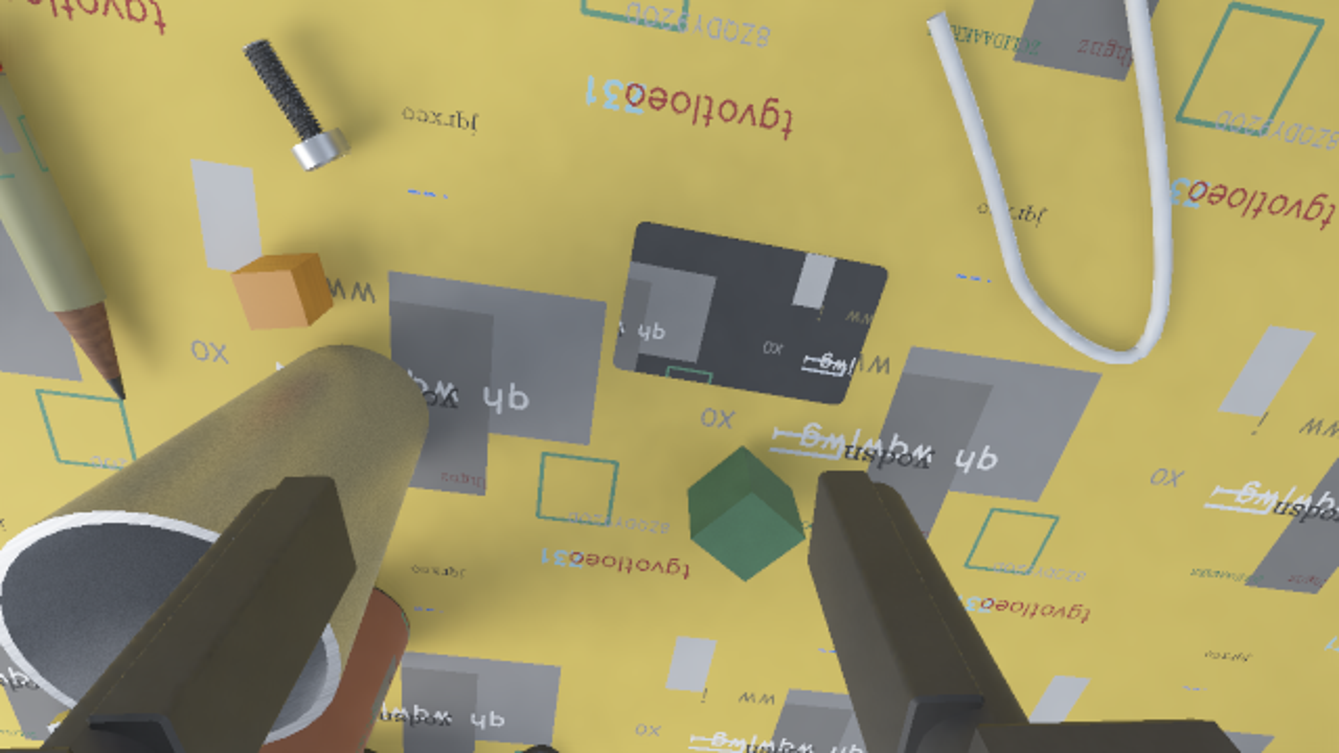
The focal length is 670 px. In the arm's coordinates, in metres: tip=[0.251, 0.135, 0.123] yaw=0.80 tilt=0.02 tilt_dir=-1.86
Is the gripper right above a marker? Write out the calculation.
Marker: at (51, 241)
Going straight down, the gripper lands at: (621, 269)
Gap right in the image ≈ -0.172 m
Gap up in the image ≈ 0.011 m
Image right, in the arm's axes = (cos(yaw), sin(yaw)) = (cos(0.80), sin(0.80)) = (0.697, 0.717)
Image up, in the arm's axes = (-sin(yaw), cos(yaw)) = (-0.717, 0.697)
Move = gap right * image right + gap up * image up = -0.172 * (0.697, 0.717) + 0.011 * (-0.717, 0.697) = (-0.128, -0.116) m
Goal = tip + move = (0.251, 0.135) + (-0.128, -0.116) = (0.123, 0.019) m
Length of the move = sqrt((-0.128)^2 + (-0.116)^2) = 0.173 m
Lined up (within 0.02 m)? 0.173 >= 0.02, so no
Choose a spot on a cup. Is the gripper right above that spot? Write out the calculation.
Cup: at (197, 492)
Going straight down, the gripper lands at: (621, 269)
Gap right in the image ≈ -0.088 m
Gap up in the image ≈ -0.020 m
Image right, in the arm's axes = (cos(yaw), sin(yaw)) = (cos(0.80), sin(0.80)) = (0.697, 0.717)
Image up, in the arm's axes = (-sin(yaw), cos(yaw)) = (-0.717, 0.697)
Move = gap right * image right + gap up * image up = -0.088 * (0.697, 0.717) + (-0.020) * (-0.717, 0.697) = (-0.047, -0.077) m
Goal = tip + move = (0.251, 0.135) + (-0.047, -0.077) = (0.204, 0.058) m
Length of the move = sqrt((-0.047)^2 + (-0.077)^2) = 0.090 m
Lined up (within 0.02 m)? 0.090 >= 0.02, so no
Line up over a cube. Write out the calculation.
Cube: at (283, 291)
Going straight down, the gripper lands at: (621, 269)
Gap right in the image ≈ -0.103 m
Gap up in the image ≈ -0.003 m
Image right, in the arm's axes = (cos(yaw), sin(yaw)) = (cos(0.80), sin(0.80)) = (0.697, 0.717)
Image up, in the arm's axes = (-sin(yaw), cos(yaw)) = (-0.717, 0.697)
Move = gap right * image right + gap up * image up = -0.103 * (0.697, 0.717) + (-0.003) * (-0.717, 0.697) = (-0.070, -0.076) m
Goal = tip + move = (0.251, 0.135) + (-0.070, -0.076) = (0.181, 0.059) m
Length of the move = sqrt((-0.070)^2 + (-0.076)^2) = 0.103 m
Already lined up (within 0.02 m)? 0.103 >= 0.02, so no
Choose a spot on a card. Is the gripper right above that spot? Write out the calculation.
Card: at (745, 314)
Going straight down, the gripper lands at: (621, 269)
Gap right in the image ≈ 0.043 m
Gap up in the image ≈ -0.015 m
Image right, in the arm's axes = (cos(yaw), sin(yaw)) = (cos(0.80), sin(0.80)) = (0.697, 0.717)
Image up, in the arm's axes = (-sin(yaw), cos(yaw)) = (-0.717, 0.697)
Move = gap right * image right + gap up * image up = 0.043 * (0.697, 0.717) + (-0.015) * (-0.717, 0.697) = (0.041, 0.020) m
Goal = tip + move = (0.251, 0.135) + (0.041, 0.020) = (0.292, 0.155) m
Length of the move = sqrt(0.041^2 + 0.020^2) = 0.046 m
Lined up (within 0.02 m)? 0.046 >= 0.02, so no
